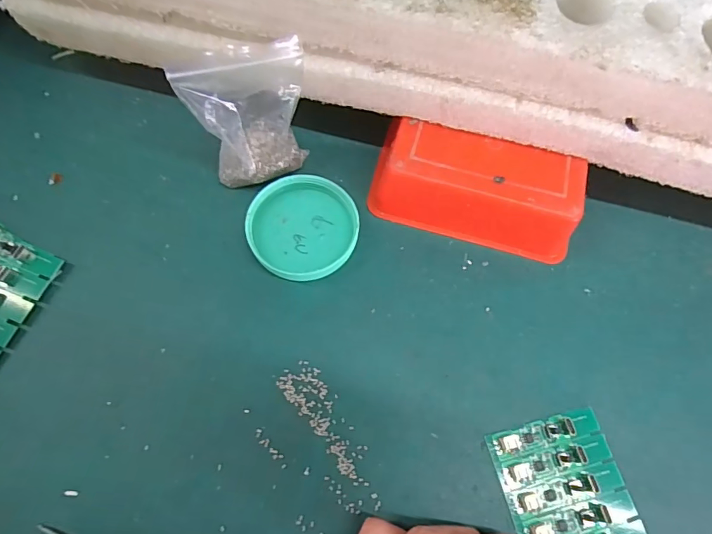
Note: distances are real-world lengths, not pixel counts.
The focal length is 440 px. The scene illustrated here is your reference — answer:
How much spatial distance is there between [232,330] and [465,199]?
0.15m

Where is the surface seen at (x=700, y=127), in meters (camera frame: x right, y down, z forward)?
(0.177, -0.072, 0.219)

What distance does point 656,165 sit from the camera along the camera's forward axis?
9.53 inches

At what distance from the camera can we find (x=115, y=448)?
224 mm

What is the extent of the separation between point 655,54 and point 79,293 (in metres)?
0.33

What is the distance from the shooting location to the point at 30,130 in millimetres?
296

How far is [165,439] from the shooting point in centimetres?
22.9

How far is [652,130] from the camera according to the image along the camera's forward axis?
22.7 centimetres

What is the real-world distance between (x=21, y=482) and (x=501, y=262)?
0.28m

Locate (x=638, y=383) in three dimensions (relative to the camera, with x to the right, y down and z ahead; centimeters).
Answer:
(16.2, 6.7, 24.6)

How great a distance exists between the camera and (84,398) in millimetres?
235

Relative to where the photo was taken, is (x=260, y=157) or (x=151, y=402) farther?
(x=260, y=157)

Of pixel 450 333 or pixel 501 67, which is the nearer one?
pixel 501 67

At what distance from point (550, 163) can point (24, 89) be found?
1.164 ft

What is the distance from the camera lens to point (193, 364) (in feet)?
0.80

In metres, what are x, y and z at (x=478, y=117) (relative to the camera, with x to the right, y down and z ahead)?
(0.070, -0.085, 0.245)

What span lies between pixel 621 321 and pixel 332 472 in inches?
7.48

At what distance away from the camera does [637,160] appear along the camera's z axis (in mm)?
243

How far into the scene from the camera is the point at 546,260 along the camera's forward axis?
0.27 m

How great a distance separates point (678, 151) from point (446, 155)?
12.1 cm
